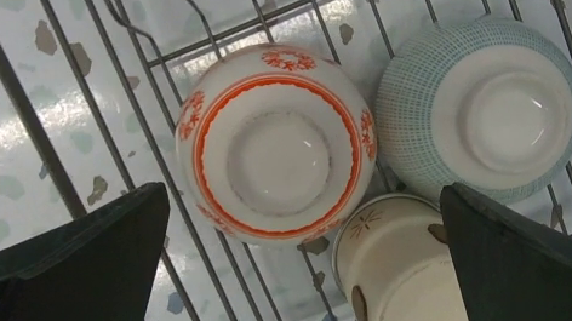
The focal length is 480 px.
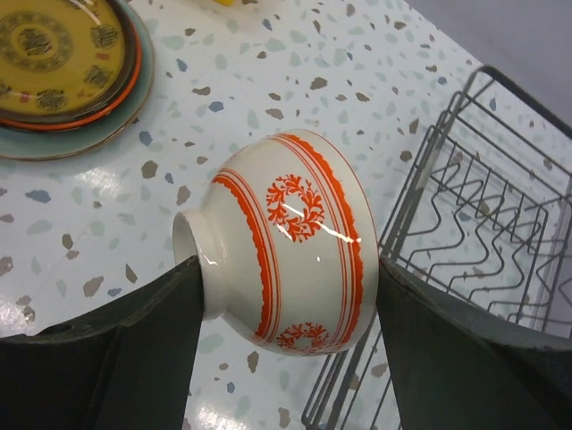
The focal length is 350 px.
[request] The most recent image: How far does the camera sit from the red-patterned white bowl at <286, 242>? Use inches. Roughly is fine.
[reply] 5 in or so.
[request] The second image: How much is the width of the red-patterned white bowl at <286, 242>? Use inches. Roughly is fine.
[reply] About 3 in across.
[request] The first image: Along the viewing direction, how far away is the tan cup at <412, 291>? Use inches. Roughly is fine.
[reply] Its depth is about 8 in.
